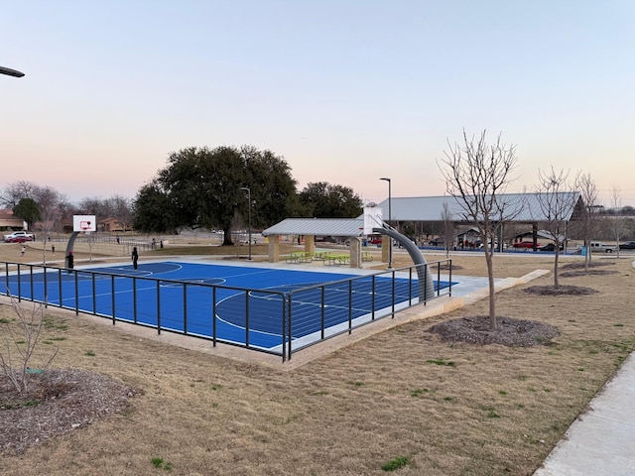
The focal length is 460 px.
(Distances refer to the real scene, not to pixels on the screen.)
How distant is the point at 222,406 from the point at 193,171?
4237cm

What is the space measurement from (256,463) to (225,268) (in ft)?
88.8

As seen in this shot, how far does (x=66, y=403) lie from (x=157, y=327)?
18.2ft

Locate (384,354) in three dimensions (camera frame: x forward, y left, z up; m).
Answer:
(8.15, -1.18, -2.06)

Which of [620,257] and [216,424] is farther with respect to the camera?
[620,257]

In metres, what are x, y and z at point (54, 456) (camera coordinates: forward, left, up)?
(3.88, 2.22, -1.84)

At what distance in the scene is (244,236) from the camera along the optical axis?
2847 inches

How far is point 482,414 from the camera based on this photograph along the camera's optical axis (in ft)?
16.8

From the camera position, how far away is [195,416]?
4957 millimetres

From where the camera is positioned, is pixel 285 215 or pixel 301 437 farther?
pixel 285 215

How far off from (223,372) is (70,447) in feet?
10.4

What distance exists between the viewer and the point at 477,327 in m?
9.72

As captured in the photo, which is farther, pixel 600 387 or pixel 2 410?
pixel 600 387

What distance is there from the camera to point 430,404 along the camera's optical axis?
5.47 m

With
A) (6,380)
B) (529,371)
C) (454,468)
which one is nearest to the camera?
(454,468)

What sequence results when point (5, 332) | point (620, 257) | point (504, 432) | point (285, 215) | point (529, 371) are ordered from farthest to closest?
point (285, 215), point (620, 257), point (5, 332), point (529, 371), point (504, 432)

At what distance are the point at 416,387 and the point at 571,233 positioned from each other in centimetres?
3651

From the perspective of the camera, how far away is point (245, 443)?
436 centimetres

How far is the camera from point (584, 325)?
390 inches

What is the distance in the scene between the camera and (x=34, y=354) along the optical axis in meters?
7.58

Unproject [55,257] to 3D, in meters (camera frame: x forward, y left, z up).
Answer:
(38.91, 22.16, -1.63)

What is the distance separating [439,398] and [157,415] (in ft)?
10.8

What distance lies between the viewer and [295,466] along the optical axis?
3.93 meters
